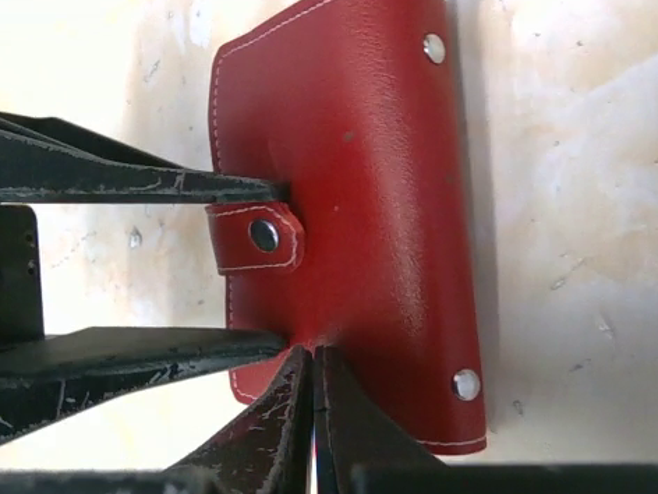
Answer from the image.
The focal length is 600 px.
Operator: Can you see the card holder? Reply YES or NO.
Robot: YES
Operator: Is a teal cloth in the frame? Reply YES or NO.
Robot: NO
